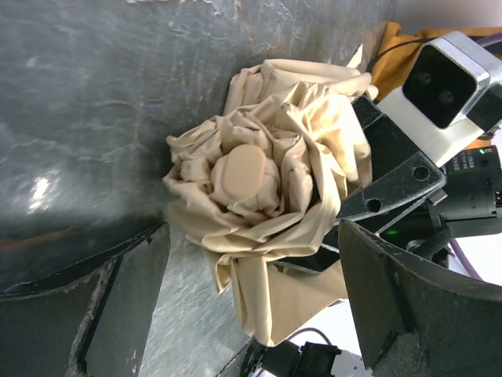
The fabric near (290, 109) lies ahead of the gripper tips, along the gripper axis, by 0.02 m.
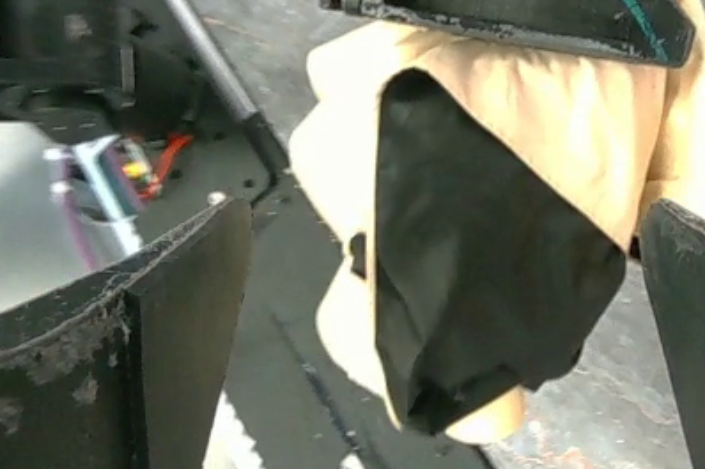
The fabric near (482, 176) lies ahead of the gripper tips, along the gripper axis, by 0.02 m.
